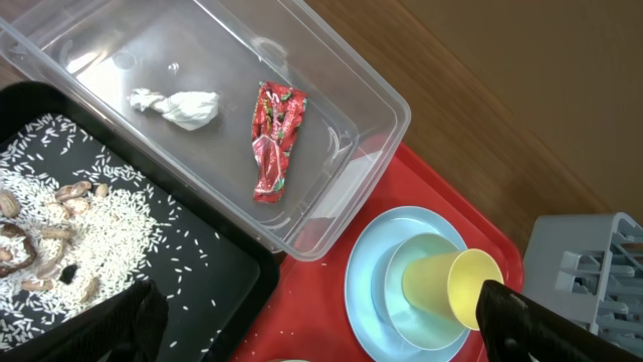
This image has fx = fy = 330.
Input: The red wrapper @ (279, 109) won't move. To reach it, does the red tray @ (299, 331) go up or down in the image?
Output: up
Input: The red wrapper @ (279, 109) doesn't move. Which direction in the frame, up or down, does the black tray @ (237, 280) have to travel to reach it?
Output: up
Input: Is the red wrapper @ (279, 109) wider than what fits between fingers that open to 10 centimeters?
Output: no
